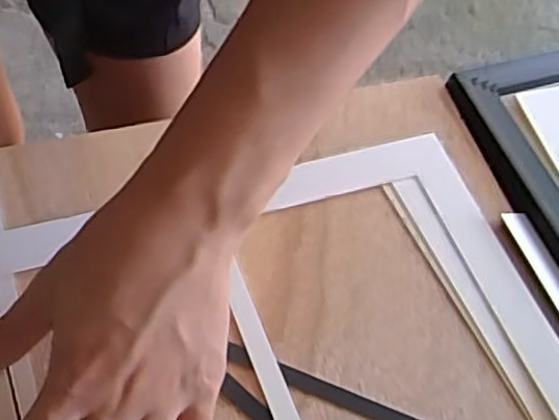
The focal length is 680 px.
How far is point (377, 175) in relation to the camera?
0.429 m

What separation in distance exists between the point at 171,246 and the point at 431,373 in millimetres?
168

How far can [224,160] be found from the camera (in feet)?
0.935

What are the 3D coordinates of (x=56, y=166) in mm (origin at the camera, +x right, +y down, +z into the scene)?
(-130, -25, 380)

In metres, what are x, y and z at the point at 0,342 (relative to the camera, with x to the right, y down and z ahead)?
(-0.132, 0.062, 0.298)

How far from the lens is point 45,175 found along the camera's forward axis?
0.375 m

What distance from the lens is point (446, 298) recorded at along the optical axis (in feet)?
1.288

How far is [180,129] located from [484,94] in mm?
240

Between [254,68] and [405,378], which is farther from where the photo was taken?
[405,378]

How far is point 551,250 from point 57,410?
296mm

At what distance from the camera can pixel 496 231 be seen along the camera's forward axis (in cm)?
42.1

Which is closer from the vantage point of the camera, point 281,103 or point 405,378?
point 281,103

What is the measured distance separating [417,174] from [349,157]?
0.132 ft

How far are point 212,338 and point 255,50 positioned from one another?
4.86 inches

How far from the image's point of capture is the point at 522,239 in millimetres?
421

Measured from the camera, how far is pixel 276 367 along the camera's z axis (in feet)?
1.134

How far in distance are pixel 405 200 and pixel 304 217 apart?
0.205 ft

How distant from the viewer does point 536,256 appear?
1.371ft

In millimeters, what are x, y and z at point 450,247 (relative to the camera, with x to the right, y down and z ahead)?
(92, 23, 410)

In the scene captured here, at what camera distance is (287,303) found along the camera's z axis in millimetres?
369
